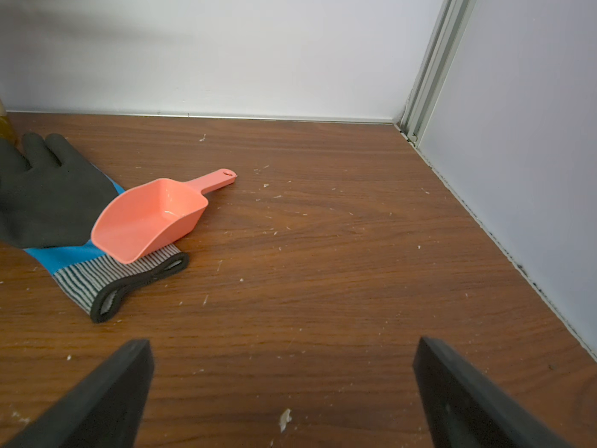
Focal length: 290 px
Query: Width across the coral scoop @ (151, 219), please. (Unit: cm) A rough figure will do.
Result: About 6 cm.
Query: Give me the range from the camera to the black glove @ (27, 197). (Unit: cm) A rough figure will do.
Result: About 27 cm.
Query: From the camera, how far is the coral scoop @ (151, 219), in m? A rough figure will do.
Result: About 0.25 m.
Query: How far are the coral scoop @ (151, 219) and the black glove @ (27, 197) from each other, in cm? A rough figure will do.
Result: About 12 cm.
